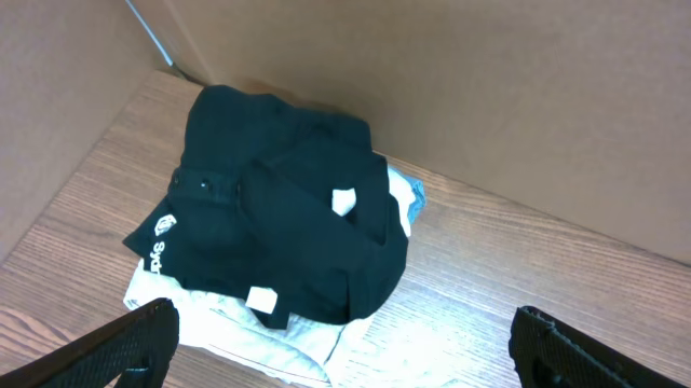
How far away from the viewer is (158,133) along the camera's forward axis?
0.520m

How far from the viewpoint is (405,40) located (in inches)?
11.80

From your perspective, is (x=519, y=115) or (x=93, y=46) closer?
(x=519, y=115)

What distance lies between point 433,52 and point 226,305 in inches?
12.33

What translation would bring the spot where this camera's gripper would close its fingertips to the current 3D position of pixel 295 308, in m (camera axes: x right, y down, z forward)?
(-0.049, 0.077, 0.244)

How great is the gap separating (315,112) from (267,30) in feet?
0.318

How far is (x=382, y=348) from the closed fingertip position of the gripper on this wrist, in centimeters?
36.8

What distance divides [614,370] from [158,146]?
1.852 feet

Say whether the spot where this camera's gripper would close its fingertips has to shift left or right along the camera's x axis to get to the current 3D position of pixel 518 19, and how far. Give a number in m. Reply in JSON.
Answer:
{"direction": "right", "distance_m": 0.121}

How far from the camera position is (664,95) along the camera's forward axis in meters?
0.255

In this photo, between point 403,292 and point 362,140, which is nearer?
point 362,140

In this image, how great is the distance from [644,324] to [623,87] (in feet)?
1.195

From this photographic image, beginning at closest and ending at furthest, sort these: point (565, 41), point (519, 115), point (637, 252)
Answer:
point (565, 41) → point (519, 115) → point (637, 252)

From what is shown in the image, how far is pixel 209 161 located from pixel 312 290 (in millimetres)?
165

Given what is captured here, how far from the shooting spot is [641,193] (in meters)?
0.372

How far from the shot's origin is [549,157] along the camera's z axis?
1.238ft

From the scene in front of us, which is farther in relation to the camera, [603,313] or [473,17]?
[603,313]

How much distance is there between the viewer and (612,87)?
10.42 inches

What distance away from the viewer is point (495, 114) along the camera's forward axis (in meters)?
0.344

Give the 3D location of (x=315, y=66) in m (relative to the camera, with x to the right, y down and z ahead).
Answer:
(-0.034, -0.141, 0.384)

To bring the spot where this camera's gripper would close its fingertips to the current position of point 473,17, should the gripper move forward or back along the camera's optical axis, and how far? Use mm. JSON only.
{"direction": "forward", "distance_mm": 159}

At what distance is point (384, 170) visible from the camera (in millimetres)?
393

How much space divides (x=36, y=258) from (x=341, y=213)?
40.2cm

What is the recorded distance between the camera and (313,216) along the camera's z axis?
1.080 feet

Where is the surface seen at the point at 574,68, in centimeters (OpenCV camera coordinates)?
(17.2, -9.5, 26.1)

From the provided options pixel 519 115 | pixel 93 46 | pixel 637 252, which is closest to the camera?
pixel 519 115

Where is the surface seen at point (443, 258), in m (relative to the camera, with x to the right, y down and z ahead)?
(0.130, 0.086, 0.473)
